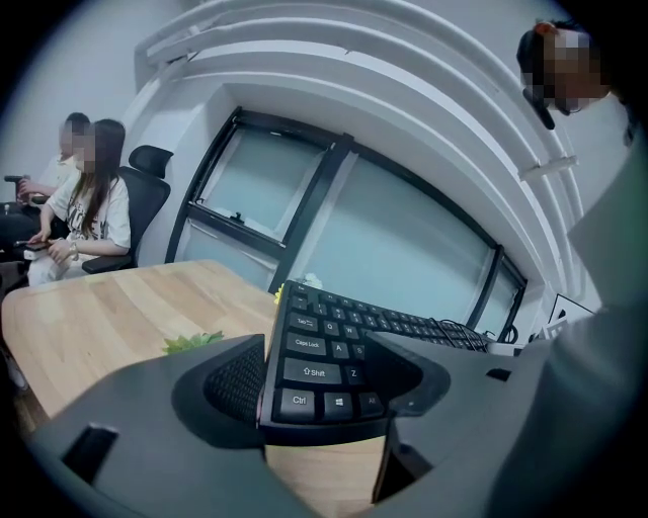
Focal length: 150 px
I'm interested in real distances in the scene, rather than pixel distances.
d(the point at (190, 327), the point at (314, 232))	81.9 cm
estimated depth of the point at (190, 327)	25.5 cm
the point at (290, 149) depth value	91.5 cm
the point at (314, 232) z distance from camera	97.0 cm
